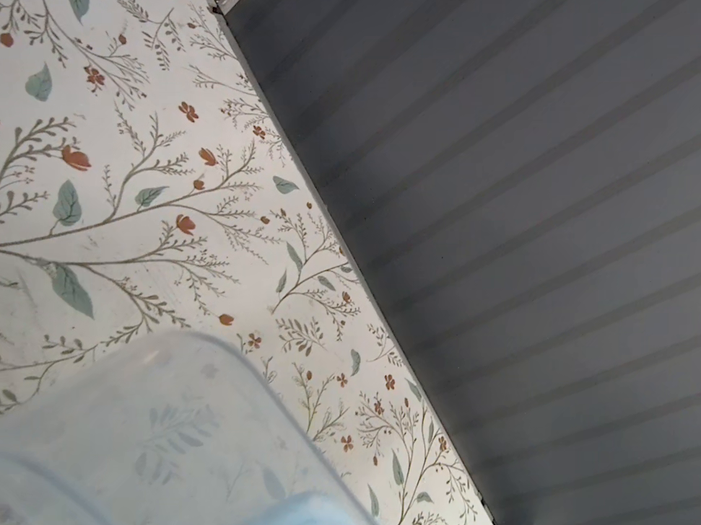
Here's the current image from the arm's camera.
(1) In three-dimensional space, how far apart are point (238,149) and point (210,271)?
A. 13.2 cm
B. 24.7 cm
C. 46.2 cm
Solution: A
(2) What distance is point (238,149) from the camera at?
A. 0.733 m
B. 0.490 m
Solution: B
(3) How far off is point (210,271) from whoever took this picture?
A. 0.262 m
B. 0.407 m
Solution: B
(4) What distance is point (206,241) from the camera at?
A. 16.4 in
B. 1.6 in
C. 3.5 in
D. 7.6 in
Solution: A
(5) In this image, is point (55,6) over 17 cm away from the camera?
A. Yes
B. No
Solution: A
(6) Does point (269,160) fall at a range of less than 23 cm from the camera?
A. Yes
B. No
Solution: B
